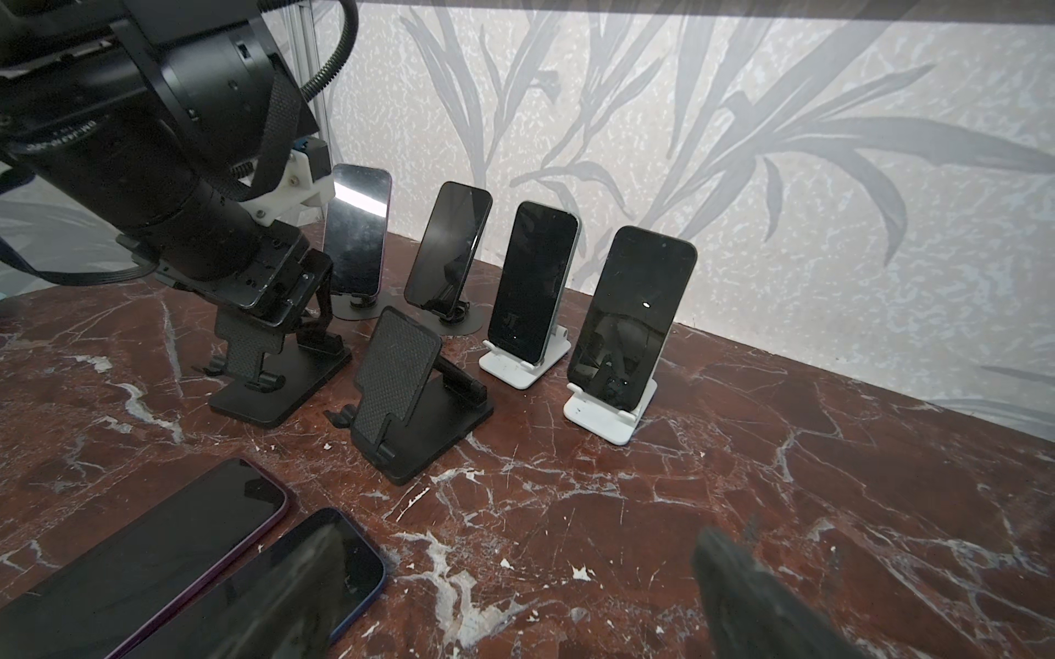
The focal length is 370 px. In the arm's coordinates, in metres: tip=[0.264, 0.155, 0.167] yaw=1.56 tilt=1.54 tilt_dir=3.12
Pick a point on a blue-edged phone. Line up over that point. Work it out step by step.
Blue-edged phone: pixel (364, 566)
Spot straight below the gripper: below the picture
Offset right in the picture: about -0.084 m
Offset up in the picture: about 0.077 m
Picture right, in the arm's axes = (cos(yaw), sin(yaw)) = (cos(1.56), sin(1.56)) = (0.011, 1.000)
Picture up, in the arm's axes = (-sin(yaw), cos(yaw)) = (-1.000, 0.011)
Move = offset right * picture right + offset up * picture up = -0.084 * (0.011, 1.000) + 0.077 * (-1.000, 0.011) = (-0.078, -0.083) m
Target = tip + move = (0.264, 0.155) + (-0.078, -0.083) = (0.186, 0.072) m
Distance to move = sqrt((-0.078)^2 + (-0.083)^2) = 0.114 m
Lined up already (within 0.02 m)? 0.114 >= 0.02, so no
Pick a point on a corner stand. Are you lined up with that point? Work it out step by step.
Corner stand: pixel (503, 364)
Spot straight below the gripper: below the picture
Offset right in the picture: about -0.005 m
Offset up in the picture: about 0.286 m
Picture right, in the arm's axes = (cos(yaw), sin(yaw)) = (cos(1.56), sin(1.56)) = (0.011, 1.000)
Picture up, in the arm's axes = (-sin(yaw), cos(yaw)) = (-1.000, 0.011)
Move = offset right * picture right + offset up * picture up = -0.005 * (0.011, 1.000) + 0.286 * (-1.000, 0.011) = (-0.286, -0.002) m
Target = tip + move = (0.264, 0.155) + (-0.286, -0.002) = (-0.022, 0.153) m
Distance to move = sqrt((-0.286)^2 + (-0.002)^2) = 0.286 m
Lined up (within 0.02 m)? 0.286 >= 0.02, so no
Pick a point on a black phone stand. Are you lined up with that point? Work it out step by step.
Black phone stand: pixel (434, 408)
Spot straight below the gripper: below the picture
Offset right in the picture: about -0.068 m
Offset up in the picture: about 0.216 m
Picture right, in the arm's axes = (cos(yaw), sin(yaw)) = (cos(1.56), sin(1.56)) = (0.011, 1.000)
Picture up, in the arm's axes = (-sin(yaw), cos(yaw)) = (-1.000, 0.011)
Move = offset right * picture right + offset up * picture up = -0.068 * (0.011, 1.000) + 0.216 * (-1.000, 0.011) = (-0.217, -0.066) m
Target = tip + move = (0.264, 0.155) + (-0.217, -0.066) = (0.047, 0.089) m
Distance to move = sqrt((-0.217)^2 + (-0.066)^2) = 0.227 m
Lined up (within 0.02 m)? 0.227 >= 0.02, so no
